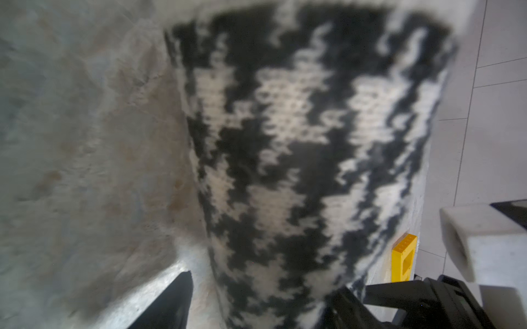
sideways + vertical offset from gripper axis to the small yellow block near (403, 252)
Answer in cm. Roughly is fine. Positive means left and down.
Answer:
(-27, 19)
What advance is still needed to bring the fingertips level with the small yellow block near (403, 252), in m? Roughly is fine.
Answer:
0.17
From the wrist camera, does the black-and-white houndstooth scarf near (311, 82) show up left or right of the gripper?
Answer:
right
